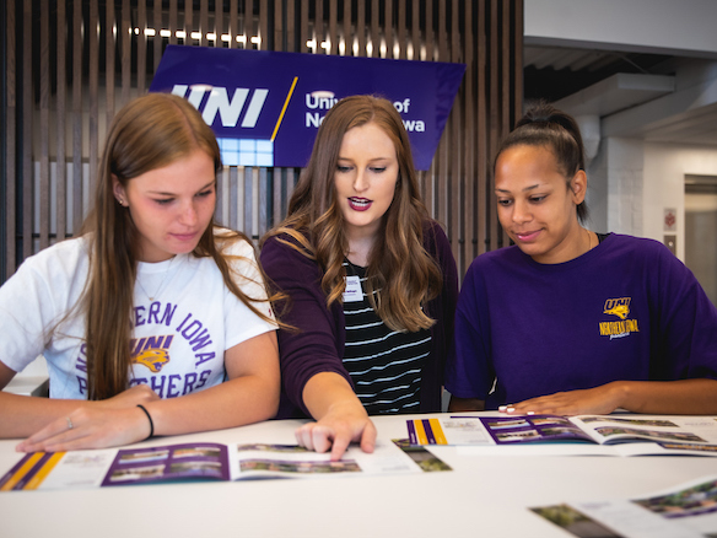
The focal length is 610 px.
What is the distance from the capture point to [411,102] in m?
3.89

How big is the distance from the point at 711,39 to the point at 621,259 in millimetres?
3727

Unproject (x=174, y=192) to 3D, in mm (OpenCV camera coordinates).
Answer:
(-402, -168, 1339)

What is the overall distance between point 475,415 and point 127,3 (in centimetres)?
341

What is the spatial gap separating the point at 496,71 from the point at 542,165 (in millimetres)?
2758

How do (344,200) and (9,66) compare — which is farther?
(9,66)

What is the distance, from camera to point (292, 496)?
34.2 inches

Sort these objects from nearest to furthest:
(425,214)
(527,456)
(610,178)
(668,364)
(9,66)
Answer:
(527,456) → (668,364) → (425,214) → (9,66) → (610,178)

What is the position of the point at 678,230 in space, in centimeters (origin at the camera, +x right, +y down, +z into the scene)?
(391, -47, 738)

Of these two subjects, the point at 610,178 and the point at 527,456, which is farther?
the point at 610,178

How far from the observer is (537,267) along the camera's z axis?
1723 millimetres

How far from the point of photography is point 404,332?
1745mm

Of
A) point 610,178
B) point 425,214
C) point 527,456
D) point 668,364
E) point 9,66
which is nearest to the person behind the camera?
point 527,456

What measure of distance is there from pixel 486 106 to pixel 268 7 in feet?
5.19

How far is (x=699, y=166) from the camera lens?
7497 mm

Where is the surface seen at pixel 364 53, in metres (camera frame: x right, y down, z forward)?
(0.04, -1.41, 3.99)

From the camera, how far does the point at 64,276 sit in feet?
4.43

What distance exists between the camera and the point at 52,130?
4.35m

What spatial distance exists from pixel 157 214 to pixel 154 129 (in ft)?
0.61

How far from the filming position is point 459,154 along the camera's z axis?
412cm

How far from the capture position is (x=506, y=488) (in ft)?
3.01

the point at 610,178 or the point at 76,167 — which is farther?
the point at 610,178

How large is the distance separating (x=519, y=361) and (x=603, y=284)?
12.1 inches
